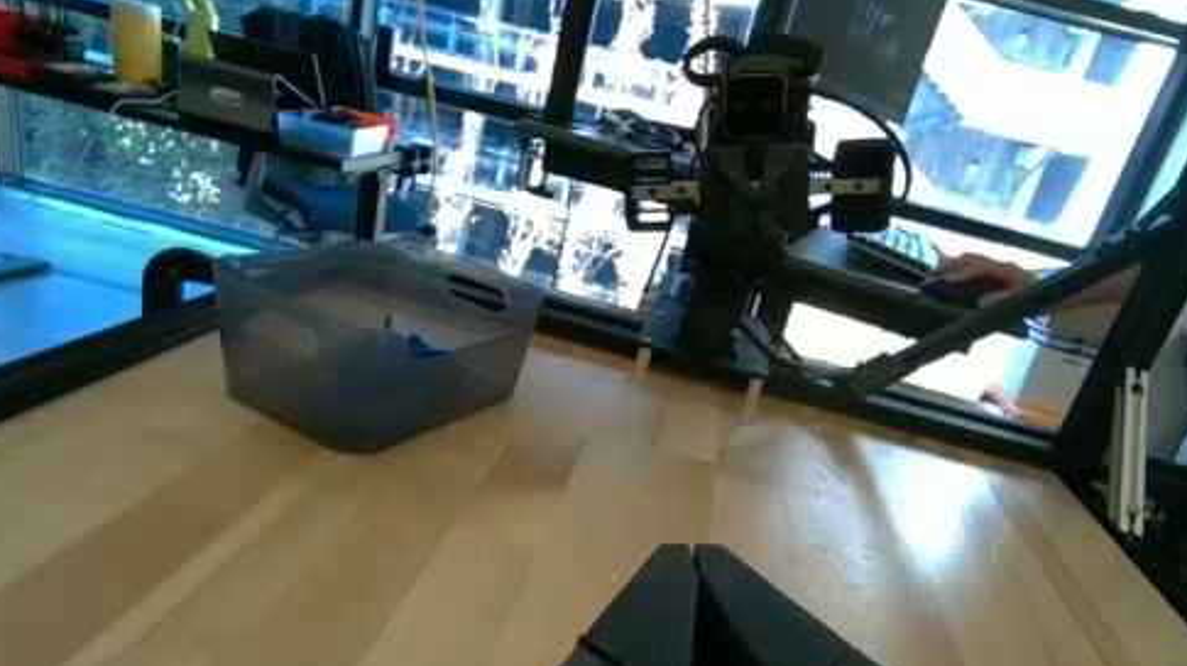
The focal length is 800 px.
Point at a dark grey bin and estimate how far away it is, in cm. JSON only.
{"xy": [380, 366], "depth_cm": 47.1}
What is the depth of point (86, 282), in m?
3.189
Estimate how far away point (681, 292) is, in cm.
86.0
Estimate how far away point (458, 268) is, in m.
0.651
